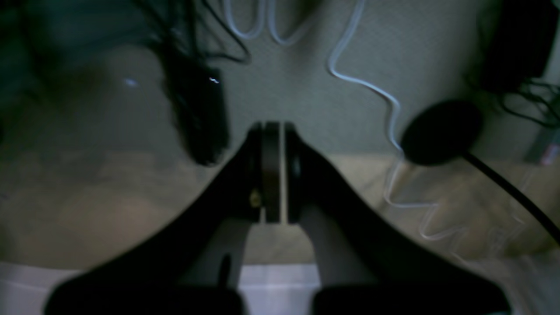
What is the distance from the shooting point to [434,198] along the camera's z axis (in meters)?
0.78

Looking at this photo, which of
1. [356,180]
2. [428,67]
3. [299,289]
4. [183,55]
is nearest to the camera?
[183,55]

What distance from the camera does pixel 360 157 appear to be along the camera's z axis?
66.0 centimetres

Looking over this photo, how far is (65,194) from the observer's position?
61.0 cm

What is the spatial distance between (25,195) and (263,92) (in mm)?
663

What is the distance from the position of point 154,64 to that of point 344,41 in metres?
0.37

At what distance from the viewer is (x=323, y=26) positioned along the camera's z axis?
472mm

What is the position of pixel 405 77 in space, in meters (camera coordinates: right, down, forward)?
(0.281, -0.182, 0.540)

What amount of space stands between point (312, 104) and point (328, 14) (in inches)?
7.17

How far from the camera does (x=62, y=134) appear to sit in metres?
0.51

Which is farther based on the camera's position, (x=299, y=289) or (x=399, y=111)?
(x=299, y=289)

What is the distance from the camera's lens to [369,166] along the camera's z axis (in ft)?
2.23

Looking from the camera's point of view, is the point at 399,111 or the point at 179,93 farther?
the point at 399,111

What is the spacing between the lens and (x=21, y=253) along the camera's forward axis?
720 millimetres

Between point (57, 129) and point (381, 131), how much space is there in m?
0.74

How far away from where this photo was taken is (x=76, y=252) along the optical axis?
2.407ft

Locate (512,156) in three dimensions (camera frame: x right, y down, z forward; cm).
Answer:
(67.8, -0.4, 69.5)
